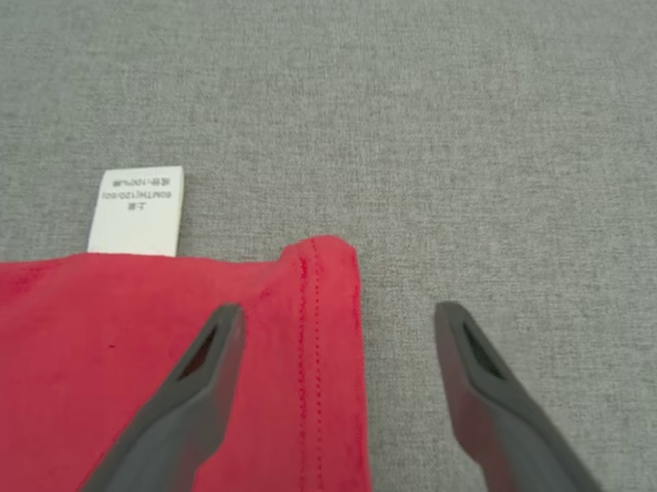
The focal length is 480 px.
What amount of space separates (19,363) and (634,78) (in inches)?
9.79

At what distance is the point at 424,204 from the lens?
167mm

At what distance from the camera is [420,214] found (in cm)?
16.5

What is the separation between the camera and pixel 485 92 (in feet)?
0.621

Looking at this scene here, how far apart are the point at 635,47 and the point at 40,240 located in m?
0.245

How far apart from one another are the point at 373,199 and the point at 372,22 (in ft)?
0.269

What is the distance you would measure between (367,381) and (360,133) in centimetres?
8.9

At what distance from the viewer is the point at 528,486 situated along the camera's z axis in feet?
0.206

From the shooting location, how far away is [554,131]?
18.5 centimetres

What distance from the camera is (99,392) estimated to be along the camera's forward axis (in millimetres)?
131

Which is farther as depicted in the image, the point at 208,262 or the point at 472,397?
the point at 208,262

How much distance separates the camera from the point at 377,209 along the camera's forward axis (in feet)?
0.539

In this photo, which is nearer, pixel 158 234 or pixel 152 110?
pixel 158 234

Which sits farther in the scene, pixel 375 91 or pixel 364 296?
pixel 375 91

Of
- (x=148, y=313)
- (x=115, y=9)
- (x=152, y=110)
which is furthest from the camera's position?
(x=115, y=9)

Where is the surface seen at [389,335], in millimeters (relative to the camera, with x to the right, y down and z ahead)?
(19, 28, 147)

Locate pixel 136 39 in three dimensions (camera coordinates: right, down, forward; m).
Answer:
(-0.074, -0.080, 0.186)

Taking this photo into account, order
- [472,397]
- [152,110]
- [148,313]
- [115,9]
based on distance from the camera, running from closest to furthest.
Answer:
[472,397] → [148,313] → [152,110] → [115,9]

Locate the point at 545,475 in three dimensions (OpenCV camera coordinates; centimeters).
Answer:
(3.0, 3.2, 6.4)

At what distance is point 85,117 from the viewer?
0.554 ft

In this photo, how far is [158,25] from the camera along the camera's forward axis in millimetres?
190

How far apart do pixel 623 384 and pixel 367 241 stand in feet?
0.307

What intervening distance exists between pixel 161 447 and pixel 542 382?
0.398ft
